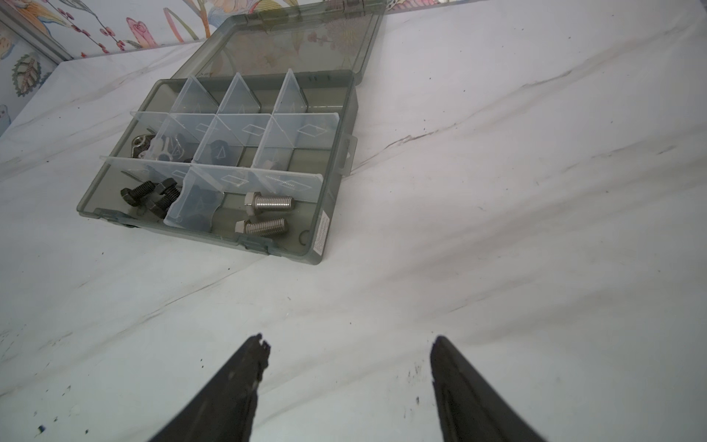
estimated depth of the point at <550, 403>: 16.7cm.
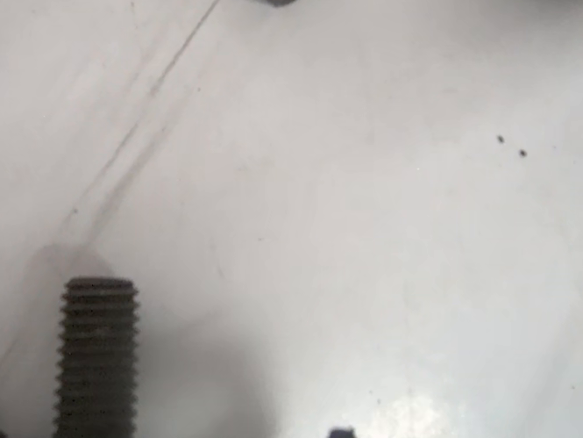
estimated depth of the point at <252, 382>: 11.6cm.
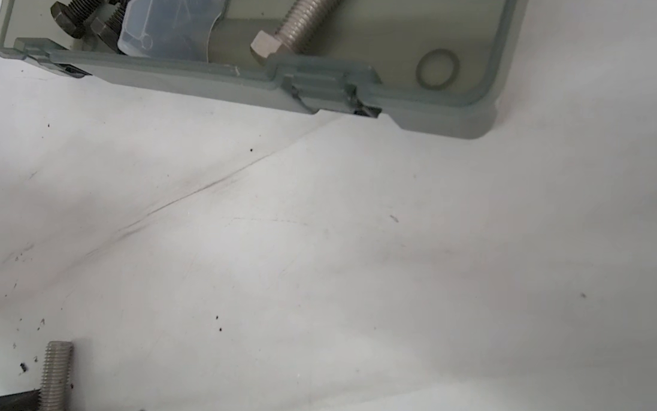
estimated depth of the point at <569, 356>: 14.1cm.
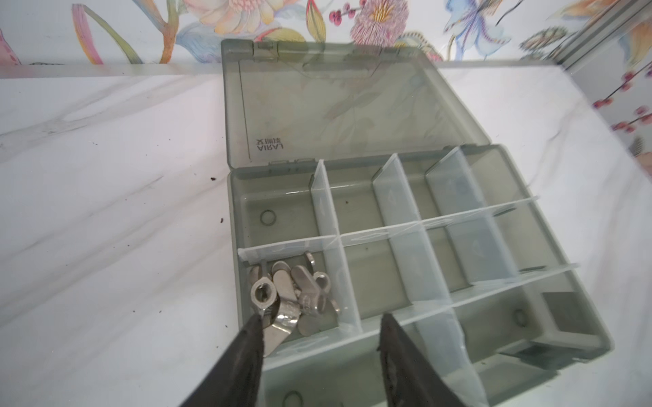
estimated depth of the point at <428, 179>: 27.4cm.
